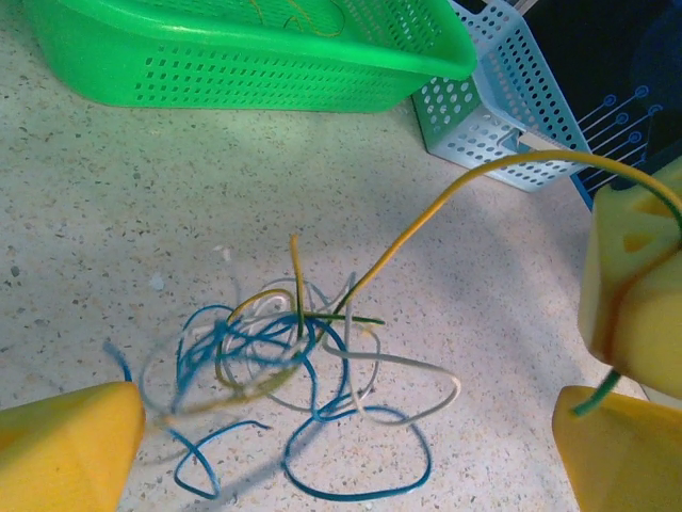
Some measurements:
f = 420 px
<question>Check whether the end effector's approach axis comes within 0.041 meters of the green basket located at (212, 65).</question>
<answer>No</answer>
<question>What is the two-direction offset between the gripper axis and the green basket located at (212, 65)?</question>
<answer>0.080 meters left; 0.062 meters up</answer>
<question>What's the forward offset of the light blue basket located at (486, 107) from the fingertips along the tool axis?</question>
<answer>0.344 meters</answer>
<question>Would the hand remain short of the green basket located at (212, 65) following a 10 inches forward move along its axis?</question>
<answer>No</answer>
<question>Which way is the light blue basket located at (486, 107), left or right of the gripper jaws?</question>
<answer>Right</answer>
